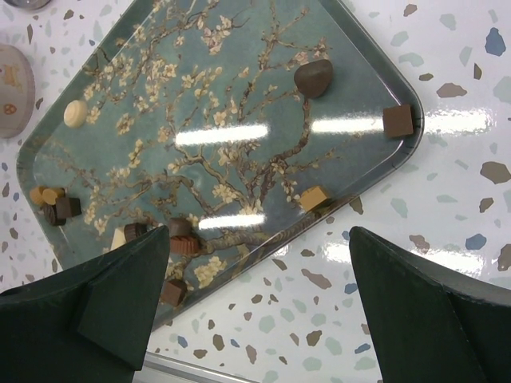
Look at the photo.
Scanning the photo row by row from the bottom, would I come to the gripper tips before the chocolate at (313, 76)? yes
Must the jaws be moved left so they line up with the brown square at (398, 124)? no
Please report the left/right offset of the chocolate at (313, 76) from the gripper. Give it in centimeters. right by 4 centimeters
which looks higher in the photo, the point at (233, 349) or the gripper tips the gripper tips
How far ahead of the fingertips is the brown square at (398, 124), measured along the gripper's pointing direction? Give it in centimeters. roughly 12 centimeters
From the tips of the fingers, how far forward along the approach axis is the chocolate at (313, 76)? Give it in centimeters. roughly 16 centimeters
